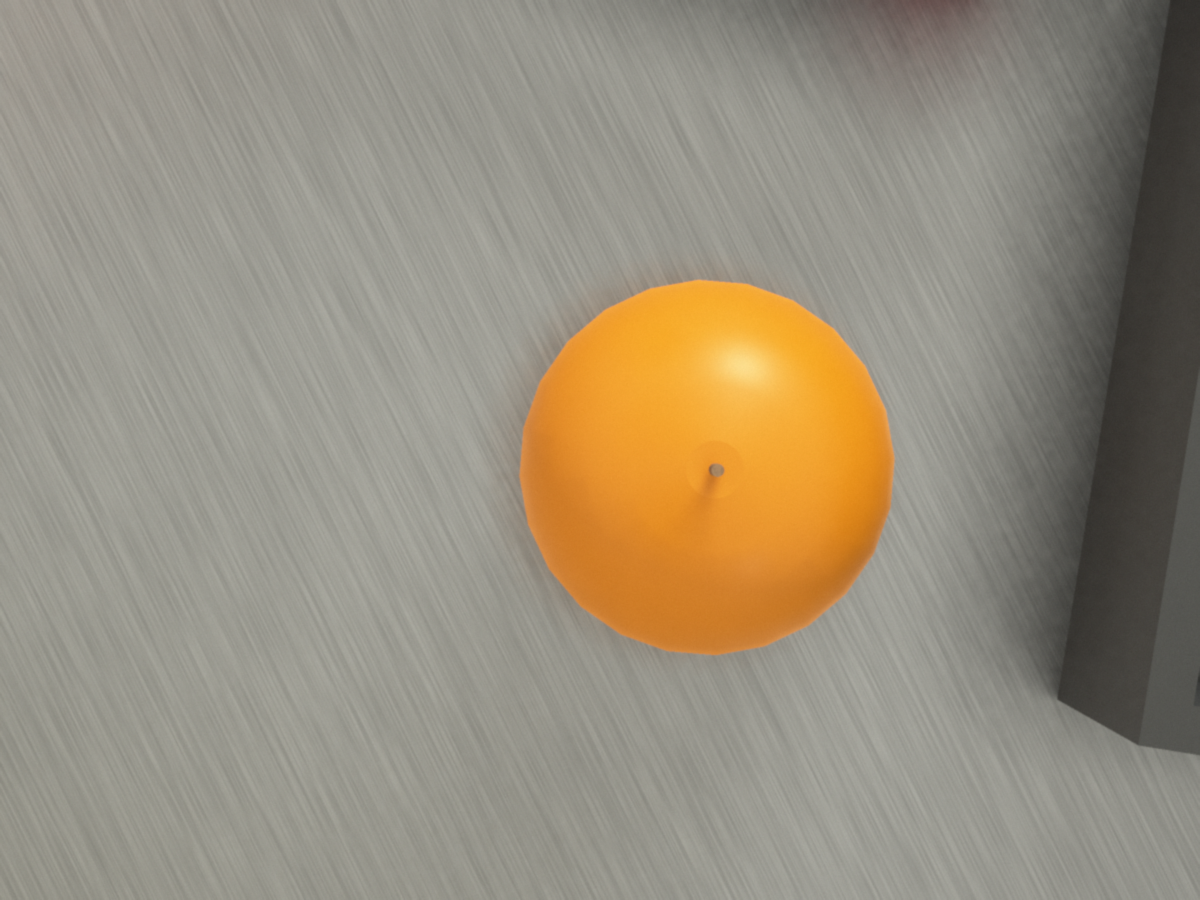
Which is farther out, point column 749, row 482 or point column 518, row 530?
From the camera's viewpoint, the farther of point column 749, row 482 and point column 518, row 530 is point column 518, row 530.
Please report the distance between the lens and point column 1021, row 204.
Looking through the camera, point column 1021, row 204 is about 0.497 m away.
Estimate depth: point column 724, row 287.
The depth of point column 724, row 287 is 0.450 m.
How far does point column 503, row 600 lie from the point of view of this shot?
In this image, the depth of point column 503, row 600 is roughly 0.498 m.
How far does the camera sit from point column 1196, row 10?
The distance from the camera to point column 1196, row 10 is 0.471 m.
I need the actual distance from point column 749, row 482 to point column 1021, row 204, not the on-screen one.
A straight line from point column 749, row 482 to point column 1021, row 204 would be 0.117 m long.
